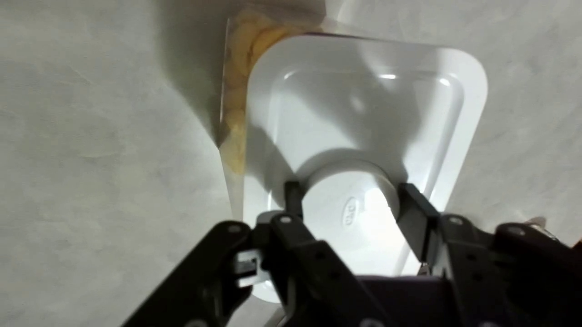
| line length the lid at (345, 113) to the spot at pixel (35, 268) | 368mm |
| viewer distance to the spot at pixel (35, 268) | 343mm |
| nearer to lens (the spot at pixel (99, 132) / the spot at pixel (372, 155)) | The spot at pixel (372, 155) |
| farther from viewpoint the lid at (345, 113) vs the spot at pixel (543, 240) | The lid at (345, 113) |
